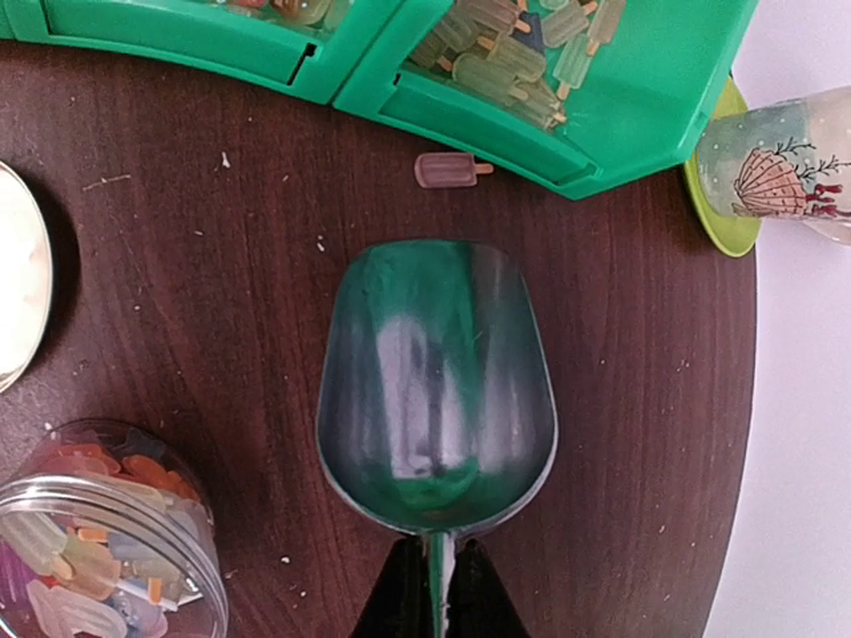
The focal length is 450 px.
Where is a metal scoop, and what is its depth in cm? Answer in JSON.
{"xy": [439, 432], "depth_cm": 9.8}
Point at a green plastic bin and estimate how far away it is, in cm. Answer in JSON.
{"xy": [645, 103], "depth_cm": 16.1}
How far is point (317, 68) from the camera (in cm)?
12.6
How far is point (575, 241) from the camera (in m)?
0.22
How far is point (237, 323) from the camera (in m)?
0.15
